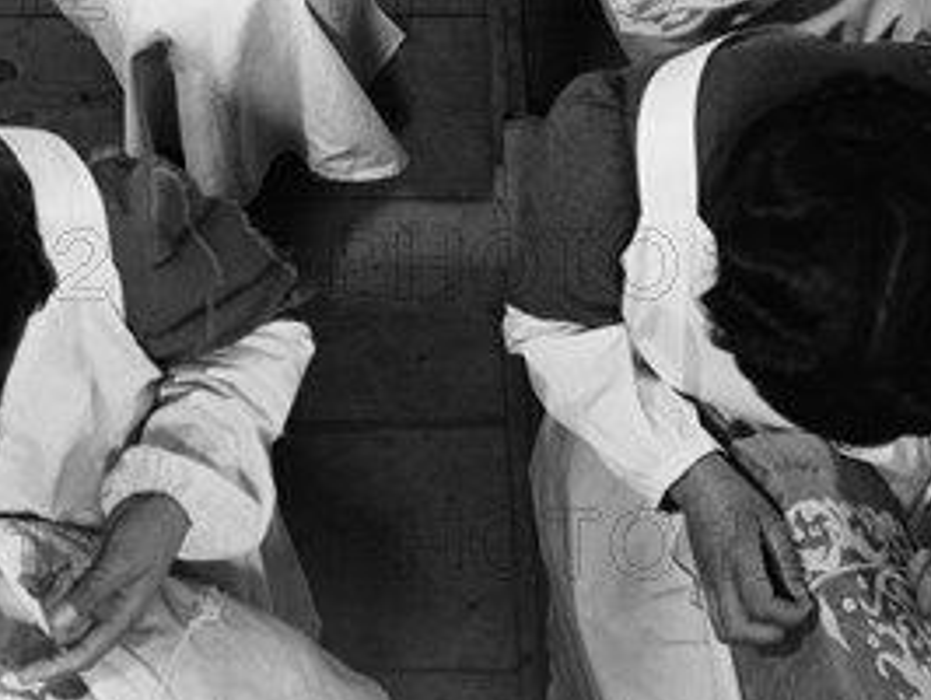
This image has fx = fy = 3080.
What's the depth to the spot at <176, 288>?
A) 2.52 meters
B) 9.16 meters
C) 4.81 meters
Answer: A) 2.52 meters
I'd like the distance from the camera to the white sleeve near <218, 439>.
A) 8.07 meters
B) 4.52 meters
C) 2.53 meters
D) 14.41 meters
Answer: C) 2.53 meters
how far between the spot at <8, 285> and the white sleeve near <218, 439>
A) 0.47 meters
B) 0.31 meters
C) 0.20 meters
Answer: B) 0.31 meters
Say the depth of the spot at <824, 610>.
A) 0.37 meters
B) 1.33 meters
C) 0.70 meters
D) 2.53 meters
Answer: D) 2.53 meters
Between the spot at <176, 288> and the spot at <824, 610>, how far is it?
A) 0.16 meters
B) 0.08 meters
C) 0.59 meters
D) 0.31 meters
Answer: C) 0.59 meters
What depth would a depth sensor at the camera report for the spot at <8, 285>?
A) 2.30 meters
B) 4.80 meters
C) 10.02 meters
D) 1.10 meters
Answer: A) 2.30 meters
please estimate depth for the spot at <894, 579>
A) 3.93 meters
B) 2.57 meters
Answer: B) 2.57 meters
